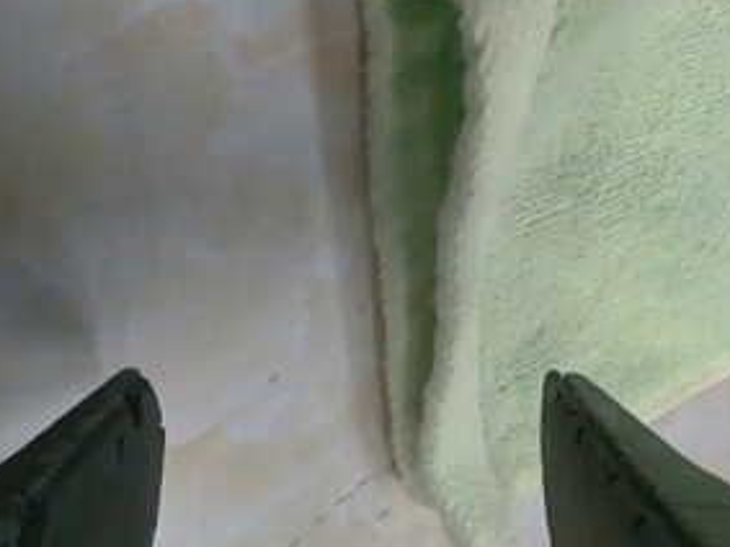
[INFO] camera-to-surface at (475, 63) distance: 0.137 m
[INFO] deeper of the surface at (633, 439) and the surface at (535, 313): The surface at (535, 313)
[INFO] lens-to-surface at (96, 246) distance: 0.145 m
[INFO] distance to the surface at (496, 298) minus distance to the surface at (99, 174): 0.044 m
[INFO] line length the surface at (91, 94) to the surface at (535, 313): 0.091 m
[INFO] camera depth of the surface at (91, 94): 0.133 m
